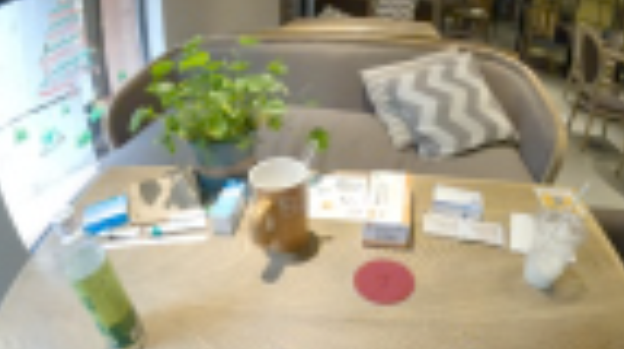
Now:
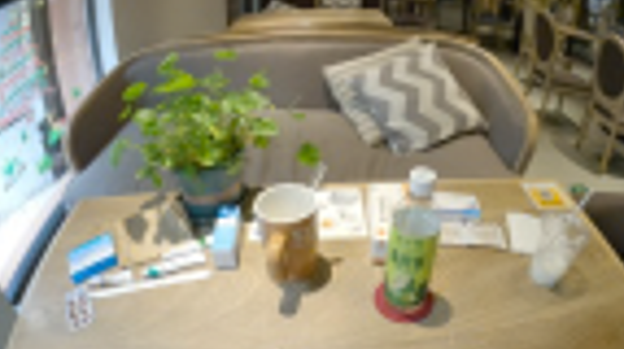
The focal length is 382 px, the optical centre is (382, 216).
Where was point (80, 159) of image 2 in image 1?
[118, 136]
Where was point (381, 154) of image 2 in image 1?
[409, 157]
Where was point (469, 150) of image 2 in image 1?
[498, 160]
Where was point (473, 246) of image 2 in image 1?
[468, 240]
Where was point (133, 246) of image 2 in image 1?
[143, 207]
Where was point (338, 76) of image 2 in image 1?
[374, 79]
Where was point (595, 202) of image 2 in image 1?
[616, 218]
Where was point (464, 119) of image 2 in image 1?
[495, 129]
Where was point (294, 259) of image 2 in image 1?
[281, 229]
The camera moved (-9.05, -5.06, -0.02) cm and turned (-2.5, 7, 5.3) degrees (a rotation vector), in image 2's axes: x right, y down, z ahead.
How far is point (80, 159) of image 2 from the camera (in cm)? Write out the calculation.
In image 1: (118, 136)
Lens distortion: too large to triangulate
Depth ≈ 109.6 cm
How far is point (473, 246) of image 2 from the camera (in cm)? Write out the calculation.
In image 1: (468, 240)
Lens distortion: small
Corrected for the turn = (468, 240) rotated by (2.5, -7, -5.3) degrees = (421, 217)
Parallax in x = 421 - 473 = -52 px
Pixels from centre = 421 - 382 = 39 px
Depth = (focal length · move right - pixels from centre · move ahead) / parallax = (382 · (-9.05) - 39 · (-0.02)) / (-52) = (-3457.1 - (-0.78)) / (-52) = -3456.32 / (-52) = 66.5 cm
